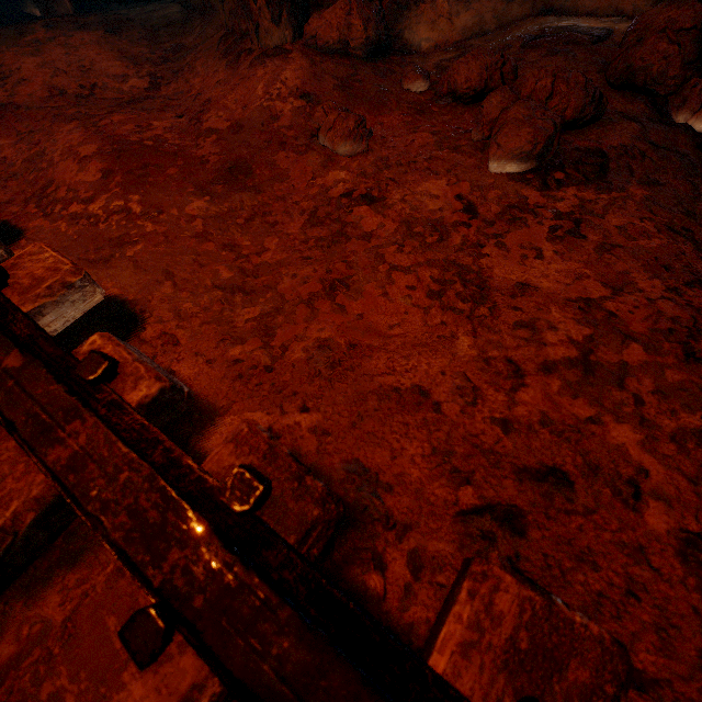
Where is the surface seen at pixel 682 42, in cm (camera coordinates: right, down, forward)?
(114, -106, 121)

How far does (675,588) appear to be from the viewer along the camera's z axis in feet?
1.66

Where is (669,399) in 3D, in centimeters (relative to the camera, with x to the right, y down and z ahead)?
(62, 10, 69)

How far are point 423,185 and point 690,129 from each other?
0.98 metres

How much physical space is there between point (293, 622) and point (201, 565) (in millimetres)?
127

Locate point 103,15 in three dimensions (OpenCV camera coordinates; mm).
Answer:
(-1887, -2556, 2678)

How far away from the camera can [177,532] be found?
0.44 m

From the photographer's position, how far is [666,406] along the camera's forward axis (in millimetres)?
674

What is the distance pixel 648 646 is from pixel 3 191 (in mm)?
2573

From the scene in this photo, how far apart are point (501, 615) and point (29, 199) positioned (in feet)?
7.21

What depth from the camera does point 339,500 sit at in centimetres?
54

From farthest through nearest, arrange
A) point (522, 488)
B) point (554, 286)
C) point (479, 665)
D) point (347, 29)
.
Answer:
point (347, 29) > point (554, 286) > point (522, 488) > point (479, 665)

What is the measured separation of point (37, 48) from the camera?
231 centimetres

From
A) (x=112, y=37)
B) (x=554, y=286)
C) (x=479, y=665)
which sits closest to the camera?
(x=479, y=665)

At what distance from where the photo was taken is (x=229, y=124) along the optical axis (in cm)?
159

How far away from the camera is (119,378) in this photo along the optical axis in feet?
2.21

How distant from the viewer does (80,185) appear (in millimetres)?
1452

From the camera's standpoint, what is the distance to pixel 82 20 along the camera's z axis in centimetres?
267

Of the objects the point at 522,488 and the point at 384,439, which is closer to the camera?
the point at 522,488

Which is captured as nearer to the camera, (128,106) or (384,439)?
(384,439)

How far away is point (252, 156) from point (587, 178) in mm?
1253

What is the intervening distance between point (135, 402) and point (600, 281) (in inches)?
44.8

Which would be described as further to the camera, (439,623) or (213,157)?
(213,157)
